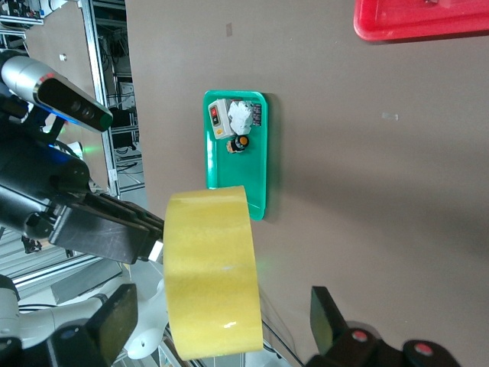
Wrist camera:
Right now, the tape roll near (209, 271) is 0.018 m from the gripper tips.
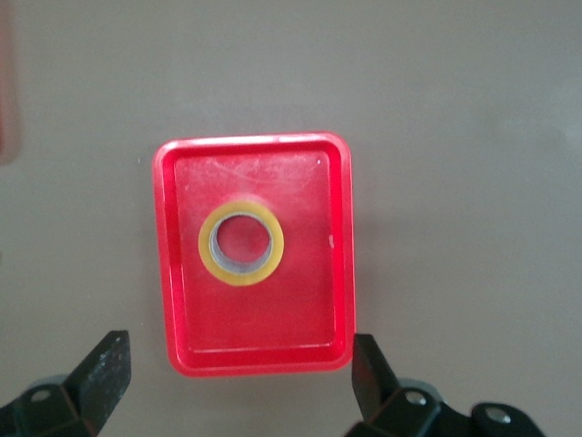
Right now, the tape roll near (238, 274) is 0.343 m from the gripper tips.
